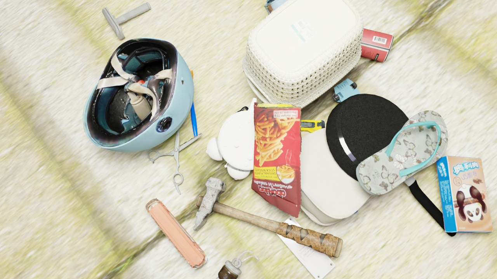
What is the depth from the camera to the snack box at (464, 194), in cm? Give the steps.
Opposite edges: (459, 156), (469, 232)
Actual size parallel to the image plane ≈ 15.5 cm
Size in pixels = √((469 − 459)² + (232 − 156)²) = 77 px
Focal length ≈ 360 px
Distance = focal length × actual size ÷ size in pixels = 360 × 15.5 ÷ 77 = 72.5 cm
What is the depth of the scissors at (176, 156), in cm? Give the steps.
Opposite edges: (201, 133), (179, 194)
Actual size parallel to the image plane ≈ 15.0 cm
Size in pixels = √((201 − 179)² + (194 − 133)²) = 65 px
Distance = focal length × actual size ÷ size in pixels = 360 × 15.0 ÷ 65 = 83.1 cm
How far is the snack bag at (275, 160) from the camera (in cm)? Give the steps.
Opposite edges: (280, 104), (280, 209)
Actual size parallel to the image plane ≈ 20.6 cm
Size in pixels = 209 − 104 = 105 px
Distance = focal length × actual size ÷ size in pixels = 360 × 20.6 ÷ 105 = 70.6 cm
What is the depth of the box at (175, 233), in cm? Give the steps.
Opposite edges: (149, 201), (202, 265)
Actual size parallel to the image plane ≈ 18.1 cm
Size in pixels = √((202 − 149)² + (265 − 201)²) = 83 px
Distance = focal length × actual size ÷ size in pixels = 360 × 18.1 ÷ 83 = 78.5 cm
